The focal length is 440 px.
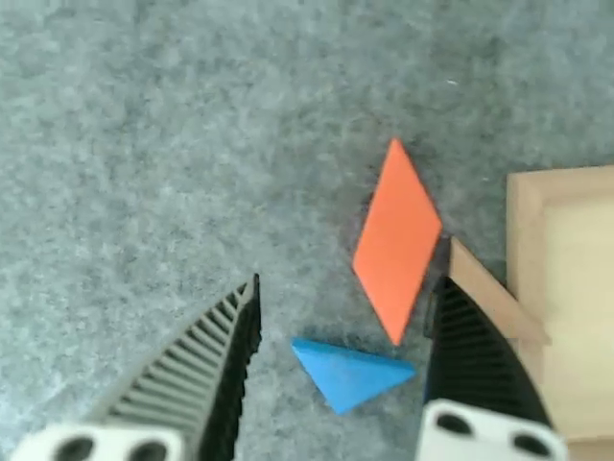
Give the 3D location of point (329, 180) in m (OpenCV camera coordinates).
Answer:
(0.011, -0.015, 0.149)

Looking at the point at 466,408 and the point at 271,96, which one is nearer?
the point at 466,408

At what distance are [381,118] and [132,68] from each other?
0.08 m

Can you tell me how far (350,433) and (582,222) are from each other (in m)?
0.11

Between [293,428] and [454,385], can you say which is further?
[293,428]

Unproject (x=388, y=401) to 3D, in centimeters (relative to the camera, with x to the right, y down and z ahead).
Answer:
(3.4, 6.6, 16.3)

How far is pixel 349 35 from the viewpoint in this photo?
142mm

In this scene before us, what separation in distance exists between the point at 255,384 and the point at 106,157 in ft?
0.32

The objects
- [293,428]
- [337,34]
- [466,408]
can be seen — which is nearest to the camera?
[466,408]

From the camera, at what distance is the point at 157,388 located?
8.5cm

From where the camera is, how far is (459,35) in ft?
0.46

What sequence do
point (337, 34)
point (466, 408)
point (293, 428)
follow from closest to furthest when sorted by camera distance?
1. point (466, 408)
2. point (337, 34)
3. point (293, 428)

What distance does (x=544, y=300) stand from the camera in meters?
0.15

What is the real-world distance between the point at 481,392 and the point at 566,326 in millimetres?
96

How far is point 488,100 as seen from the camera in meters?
0.14

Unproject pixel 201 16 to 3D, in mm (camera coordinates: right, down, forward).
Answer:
(-31, -67, 141)

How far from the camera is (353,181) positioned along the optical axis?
0.15 metres

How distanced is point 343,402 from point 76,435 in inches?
4.04

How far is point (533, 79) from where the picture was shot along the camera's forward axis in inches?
5.64

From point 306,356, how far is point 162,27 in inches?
4.67

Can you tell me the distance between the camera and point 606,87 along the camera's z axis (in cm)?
14.4

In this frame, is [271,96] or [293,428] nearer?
[271,96]

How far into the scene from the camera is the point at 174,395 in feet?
0.27
